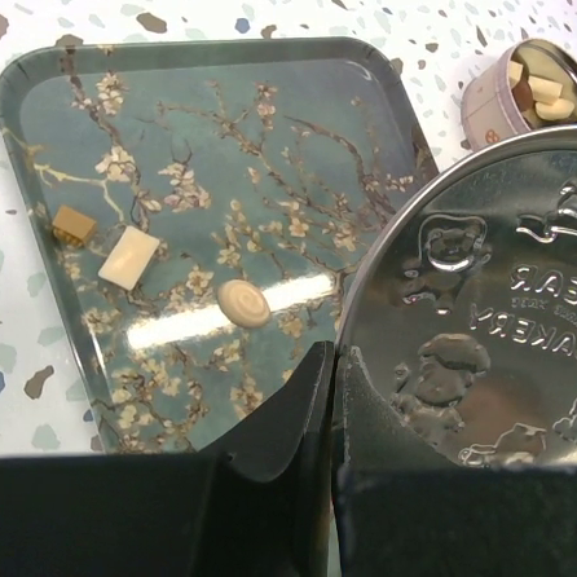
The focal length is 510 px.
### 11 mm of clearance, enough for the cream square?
No.

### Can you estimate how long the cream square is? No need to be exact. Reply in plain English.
The estimate for the length of the cream square is 37 mm.

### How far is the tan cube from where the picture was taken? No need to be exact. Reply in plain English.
Seen from the camera, the tan cube lies at a depth of 289 mm.

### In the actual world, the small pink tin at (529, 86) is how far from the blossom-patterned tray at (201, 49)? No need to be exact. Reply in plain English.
Going straight from the small pink tin to the blossom-patterned tray covers 337 mm.

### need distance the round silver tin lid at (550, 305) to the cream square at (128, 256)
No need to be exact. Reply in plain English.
Measured point to point, the round silver tin lid and the cream square are 248 mm apart.

